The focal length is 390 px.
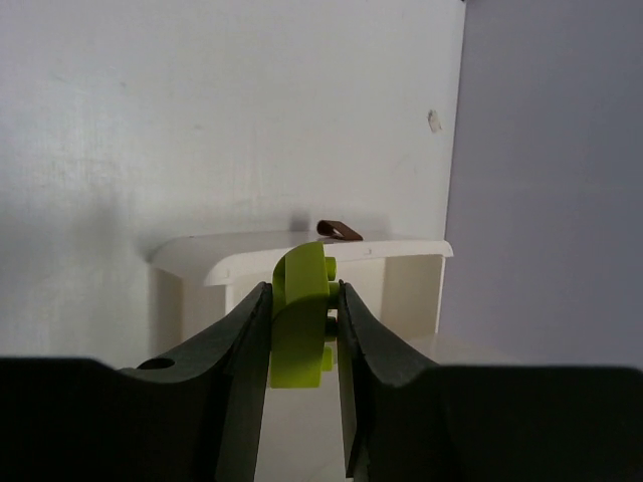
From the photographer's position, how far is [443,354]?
1.074 ft

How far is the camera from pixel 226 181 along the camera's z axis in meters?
0.294

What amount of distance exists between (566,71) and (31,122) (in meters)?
0.485

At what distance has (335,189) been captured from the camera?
0.373m

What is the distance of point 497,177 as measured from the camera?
0.476 m

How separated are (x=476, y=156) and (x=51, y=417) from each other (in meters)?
0.526

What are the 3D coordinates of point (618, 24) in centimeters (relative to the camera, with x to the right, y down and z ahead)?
(29.3, -22.0, 38.6)

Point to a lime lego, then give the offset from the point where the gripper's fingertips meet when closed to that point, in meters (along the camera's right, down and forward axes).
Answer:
(299, 326), offset (-0.001, 0.010, -0.018)

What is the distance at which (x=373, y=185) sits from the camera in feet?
1.349

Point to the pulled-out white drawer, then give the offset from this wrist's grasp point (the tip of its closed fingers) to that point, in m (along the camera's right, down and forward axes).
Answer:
[251, 263], offset (-0.034, -0.007, 0.079)

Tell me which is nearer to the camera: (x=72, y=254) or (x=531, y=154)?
(x=72, y=254)

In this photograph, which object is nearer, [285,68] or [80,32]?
[80,32]

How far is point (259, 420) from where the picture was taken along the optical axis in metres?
0.110

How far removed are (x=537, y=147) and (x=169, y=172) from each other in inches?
15.60

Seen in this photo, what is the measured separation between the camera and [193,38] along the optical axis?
0.262 m

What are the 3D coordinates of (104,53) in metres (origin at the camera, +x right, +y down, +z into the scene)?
(-0.127, -0.113, 0.228)

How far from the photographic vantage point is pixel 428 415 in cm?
3.5

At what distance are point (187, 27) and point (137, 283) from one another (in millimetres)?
173

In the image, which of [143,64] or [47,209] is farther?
[143,64]
